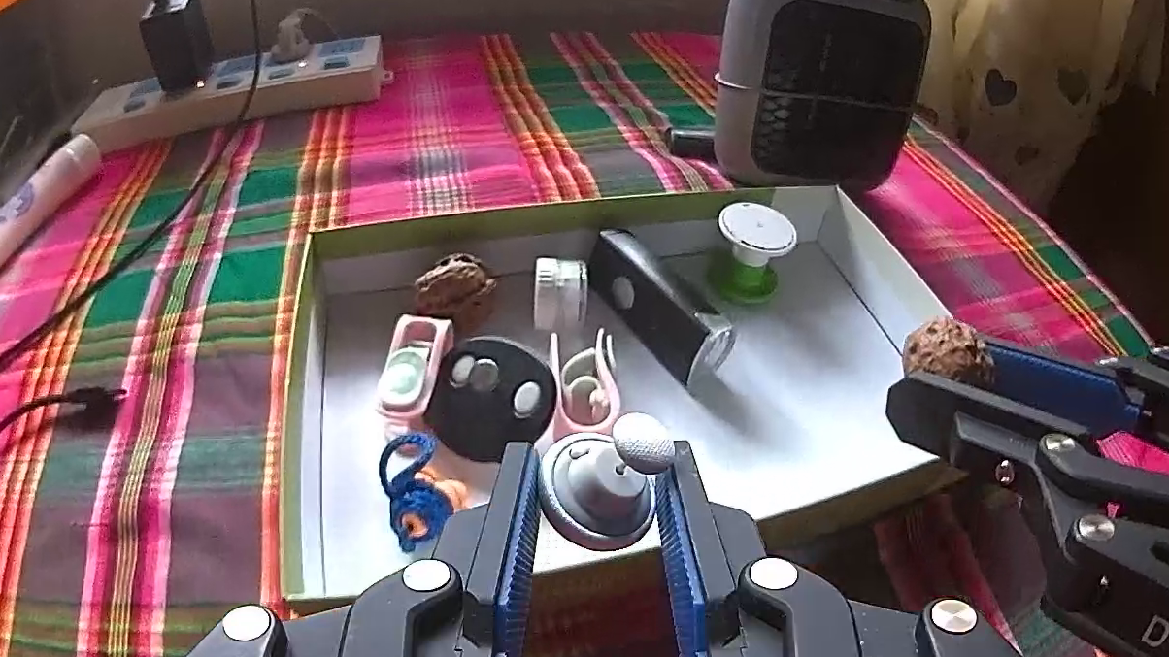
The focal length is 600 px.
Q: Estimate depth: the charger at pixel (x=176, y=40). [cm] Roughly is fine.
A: about 31 cm
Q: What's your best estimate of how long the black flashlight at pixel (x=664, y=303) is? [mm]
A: about 69 mm
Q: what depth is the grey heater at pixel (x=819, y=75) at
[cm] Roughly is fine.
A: about 27 cm
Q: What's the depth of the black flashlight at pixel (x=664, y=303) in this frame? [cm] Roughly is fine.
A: about 22 cm
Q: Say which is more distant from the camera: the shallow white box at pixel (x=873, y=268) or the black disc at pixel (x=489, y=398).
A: the shallow white box
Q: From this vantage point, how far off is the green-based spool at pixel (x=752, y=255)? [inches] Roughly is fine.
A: about 10 in
